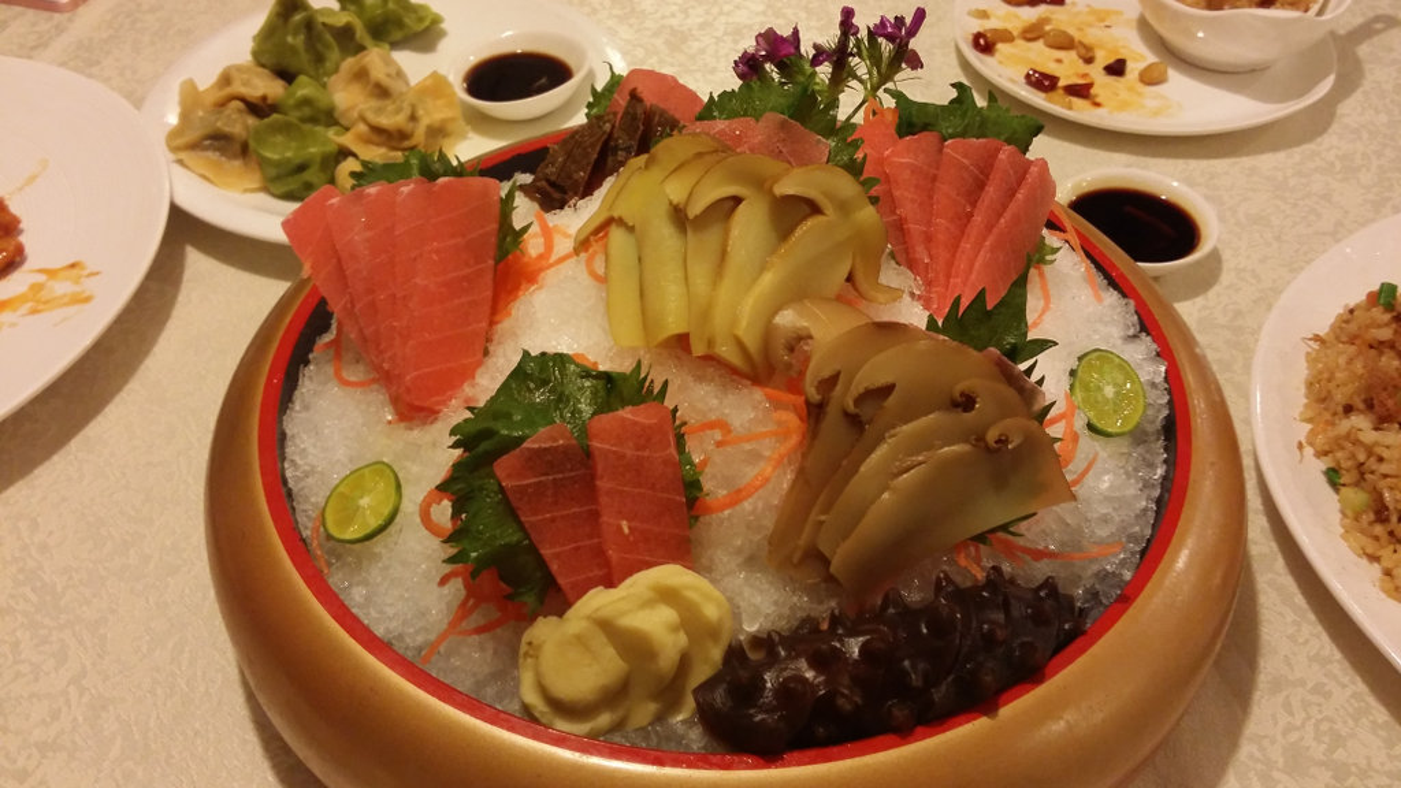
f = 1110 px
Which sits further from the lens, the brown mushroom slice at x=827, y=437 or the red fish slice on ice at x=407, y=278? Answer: the red fish slice on ice
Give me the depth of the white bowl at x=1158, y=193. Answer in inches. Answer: about 24.0 inches
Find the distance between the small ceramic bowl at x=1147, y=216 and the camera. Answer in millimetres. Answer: about 603 millimetres
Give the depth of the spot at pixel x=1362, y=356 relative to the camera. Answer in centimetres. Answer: about 49.9 centimetres
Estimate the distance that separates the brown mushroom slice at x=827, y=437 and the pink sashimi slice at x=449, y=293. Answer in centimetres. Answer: about 16.8 centimetres
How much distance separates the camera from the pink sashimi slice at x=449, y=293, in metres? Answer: about 0.436 metres
